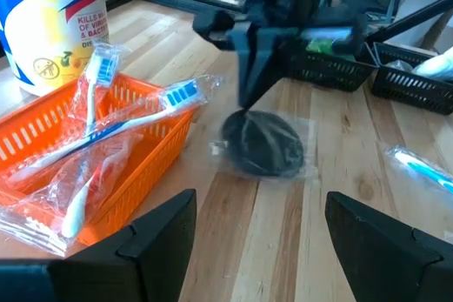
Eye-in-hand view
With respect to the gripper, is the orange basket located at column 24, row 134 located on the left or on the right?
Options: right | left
left
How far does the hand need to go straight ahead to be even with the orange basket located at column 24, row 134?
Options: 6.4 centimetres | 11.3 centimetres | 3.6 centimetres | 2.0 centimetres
11.3 centimetres
